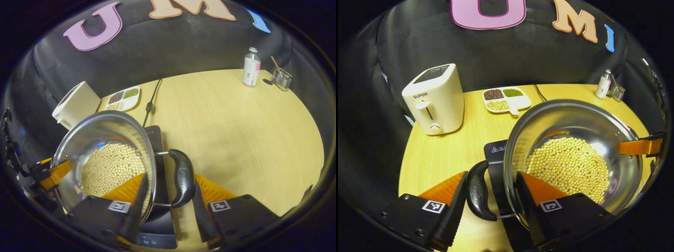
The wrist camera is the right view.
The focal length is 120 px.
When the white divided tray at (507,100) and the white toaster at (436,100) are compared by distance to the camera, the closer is the white toaster.
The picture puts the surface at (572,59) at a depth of 41.6 centimetres.
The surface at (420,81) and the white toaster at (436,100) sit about 8.2 centimetres from each other.
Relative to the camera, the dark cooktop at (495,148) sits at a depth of 21.2 centimetres.
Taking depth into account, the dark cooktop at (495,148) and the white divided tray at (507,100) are 22.4 centimetres apart.
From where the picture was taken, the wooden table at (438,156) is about 23.8 centimetres away.
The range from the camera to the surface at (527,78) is 46.8 centimetres.
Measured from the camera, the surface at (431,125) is 24.6 centimetres away.
